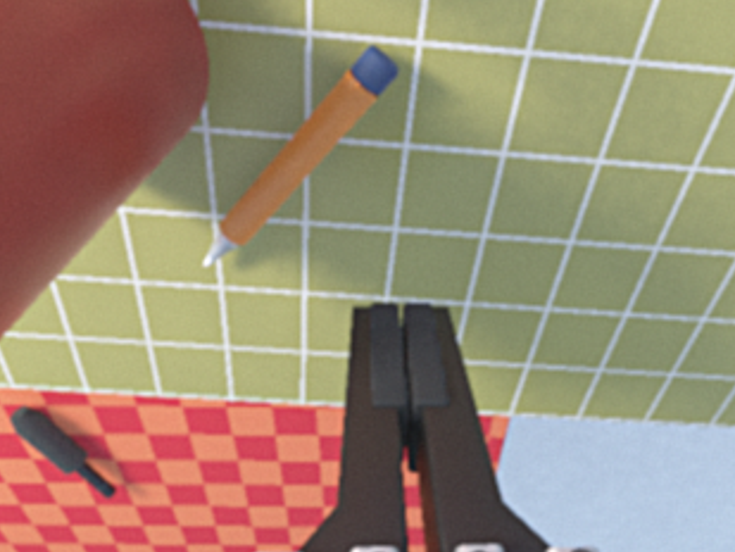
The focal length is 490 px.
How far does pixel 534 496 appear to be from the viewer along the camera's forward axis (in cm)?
200.5

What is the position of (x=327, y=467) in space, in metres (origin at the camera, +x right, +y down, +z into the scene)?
(-0.022, 0.100, 0.275)

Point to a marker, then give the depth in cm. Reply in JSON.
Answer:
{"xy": [305, 148], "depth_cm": 14.9}

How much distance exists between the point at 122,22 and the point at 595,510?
2.395 metres

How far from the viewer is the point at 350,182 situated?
169mm

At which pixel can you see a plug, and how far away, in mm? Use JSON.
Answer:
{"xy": [58, 448], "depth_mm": 248}

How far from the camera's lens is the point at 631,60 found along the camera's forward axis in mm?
142

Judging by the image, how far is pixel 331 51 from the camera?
14.1 centimetres

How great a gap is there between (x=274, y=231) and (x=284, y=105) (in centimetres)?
4.9

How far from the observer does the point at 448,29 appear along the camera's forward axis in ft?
0.450

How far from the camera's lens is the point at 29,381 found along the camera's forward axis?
23.4 cm

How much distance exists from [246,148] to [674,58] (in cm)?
14.0

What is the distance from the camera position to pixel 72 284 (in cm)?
19.8

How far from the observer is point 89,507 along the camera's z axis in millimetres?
300

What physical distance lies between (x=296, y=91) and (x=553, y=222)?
0.104 metres

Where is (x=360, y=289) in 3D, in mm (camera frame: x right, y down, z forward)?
(-3, 4, 199)
